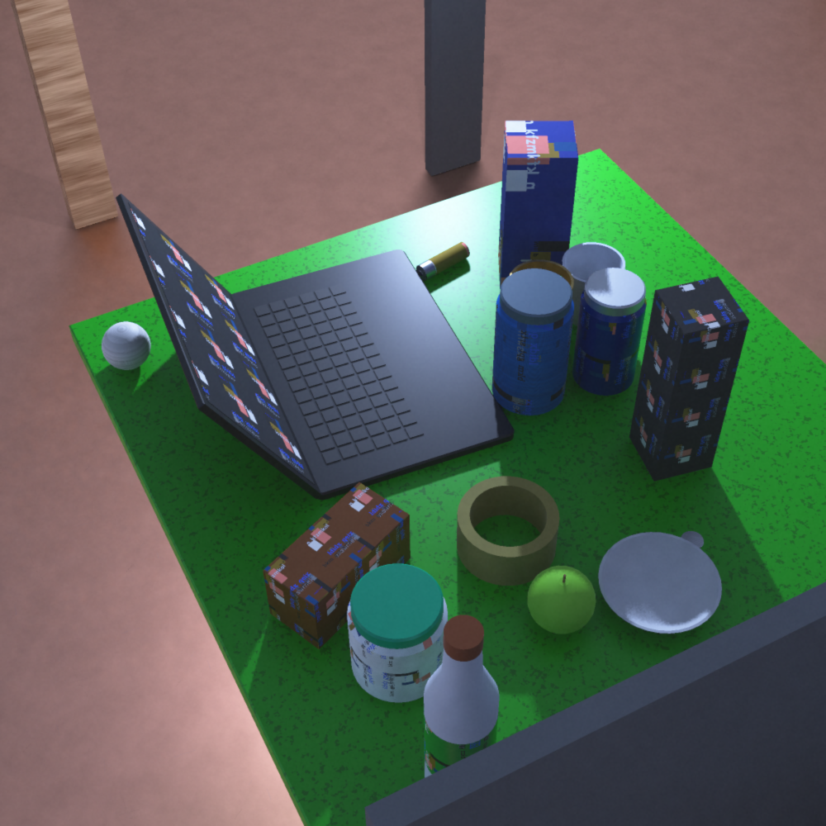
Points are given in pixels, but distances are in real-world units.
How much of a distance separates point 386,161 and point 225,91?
0.516m

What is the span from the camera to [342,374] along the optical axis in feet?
4.615

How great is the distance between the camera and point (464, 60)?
274.4 cm

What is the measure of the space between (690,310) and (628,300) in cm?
13.3

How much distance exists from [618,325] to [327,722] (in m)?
0.508

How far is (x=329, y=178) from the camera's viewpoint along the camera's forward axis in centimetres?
293.1

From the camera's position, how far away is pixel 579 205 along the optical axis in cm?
162.8

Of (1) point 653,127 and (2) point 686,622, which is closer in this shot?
(2) point 686,622

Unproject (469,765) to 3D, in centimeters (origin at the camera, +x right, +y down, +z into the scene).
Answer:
(3.2, 20.1, 71.2)

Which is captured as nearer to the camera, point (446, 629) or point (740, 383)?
point (446, 629)

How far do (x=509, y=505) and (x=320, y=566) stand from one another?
0.223 m

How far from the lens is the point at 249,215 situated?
111.92 inches

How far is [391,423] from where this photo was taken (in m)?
1.356

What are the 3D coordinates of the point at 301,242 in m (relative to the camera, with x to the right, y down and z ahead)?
(-0.247, -0.380, 2.776)

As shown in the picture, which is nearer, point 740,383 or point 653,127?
point 740,383

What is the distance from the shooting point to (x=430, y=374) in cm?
140.6

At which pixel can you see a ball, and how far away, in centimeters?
[125,345], 139.5 centimeters

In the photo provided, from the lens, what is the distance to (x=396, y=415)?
1365mm
